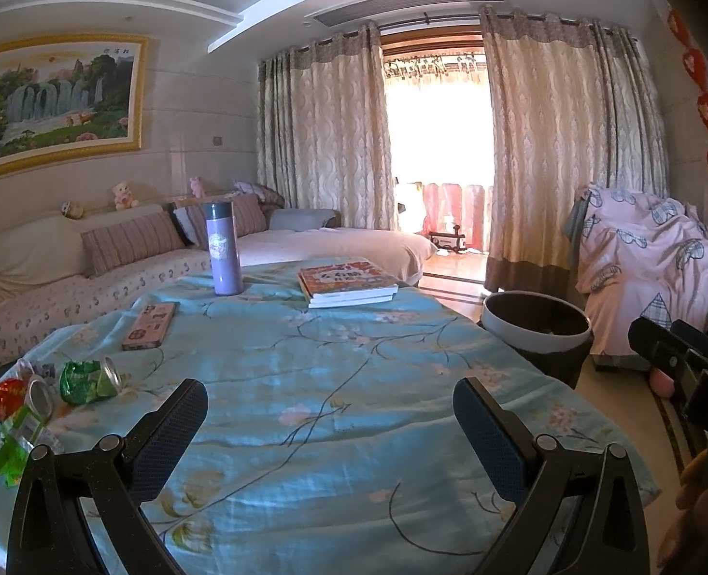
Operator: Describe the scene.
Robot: A living room is seen from behind two black gripper jaws, with a table under a blue floral cloth in front. On the table are a bottle, some books, a flat pinkish box and crumpled cans. Behind it are a long couch with cushions, a framed waterfall picture, and tall patterned curtains around a bright opening.
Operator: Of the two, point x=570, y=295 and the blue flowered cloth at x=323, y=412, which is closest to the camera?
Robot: blue flowered cloth at x=323, y=412
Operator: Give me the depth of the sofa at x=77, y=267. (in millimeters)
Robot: 1236
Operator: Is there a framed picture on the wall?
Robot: Yes, on the left wall.
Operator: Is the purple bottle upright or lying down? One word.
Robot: Upright
